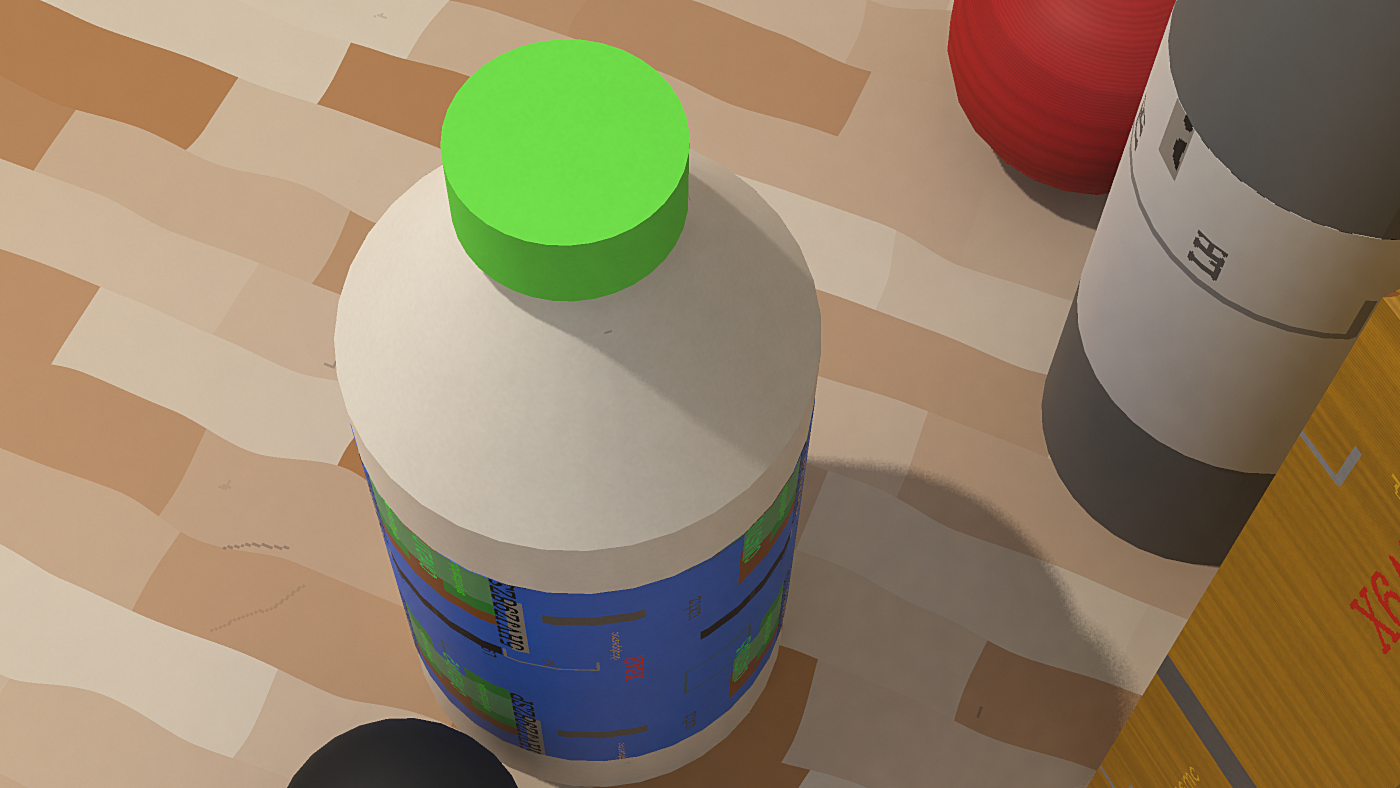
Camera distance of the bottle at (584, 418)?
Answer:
Estimated at 268 mm.
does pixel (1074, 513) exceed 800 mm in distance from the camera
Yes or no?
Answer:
no
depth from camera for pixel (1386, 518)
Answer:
Approximately 233 mm.
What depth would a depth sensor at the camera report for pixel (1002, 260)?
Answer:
422 mm, roughly.
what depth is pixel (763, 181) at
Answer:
That's 430 mm.
